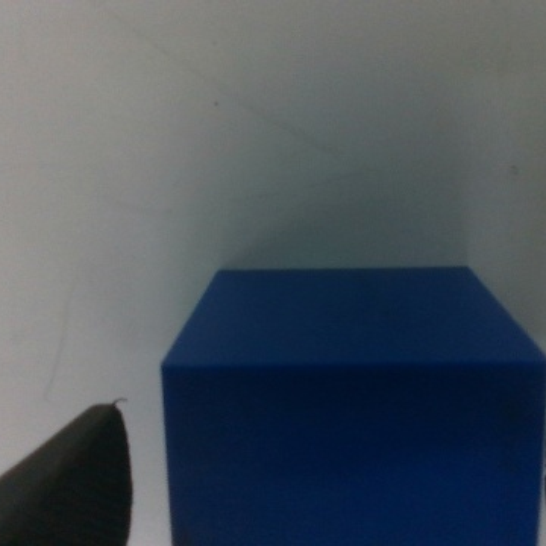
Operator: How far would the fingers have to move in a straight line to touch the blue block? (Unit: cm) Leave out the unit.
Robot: 2.8
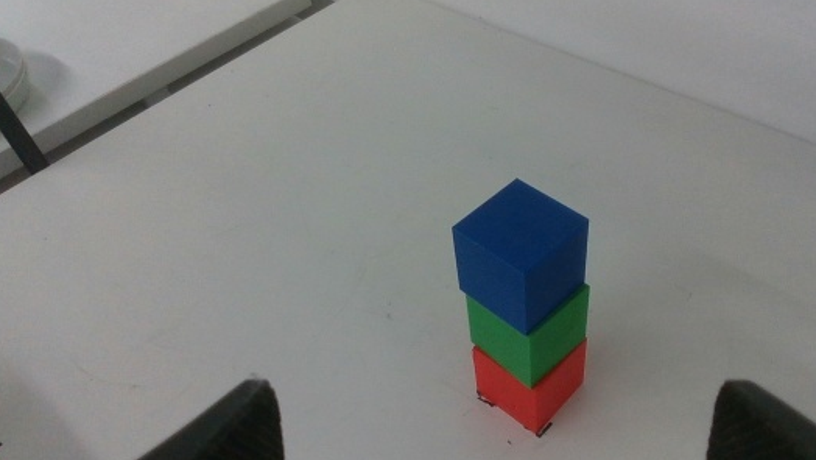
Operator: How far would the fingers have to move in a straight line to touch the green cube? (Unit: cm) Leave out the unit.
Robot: 26.6
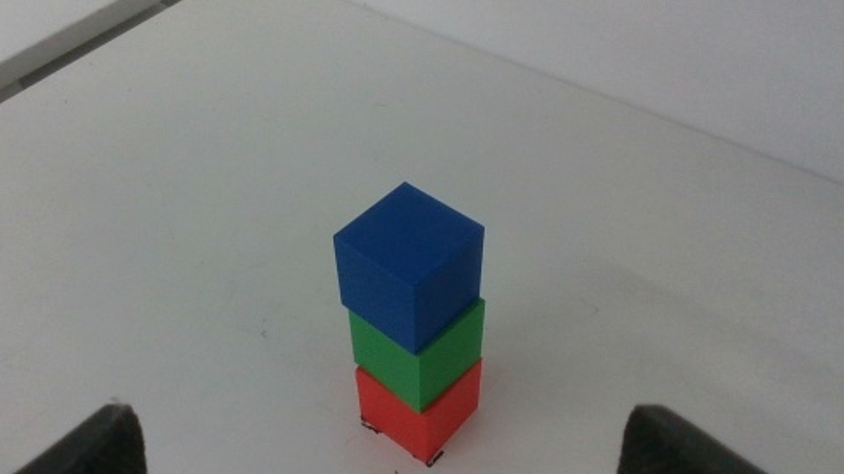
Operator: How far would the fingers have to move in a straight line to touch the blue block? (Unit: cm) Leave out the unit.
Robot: 22.9
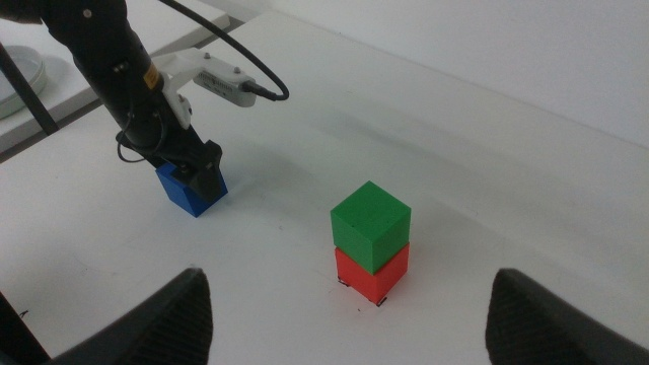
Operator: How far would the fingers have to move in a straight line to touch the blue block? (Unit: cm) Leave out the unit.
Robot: 42.7
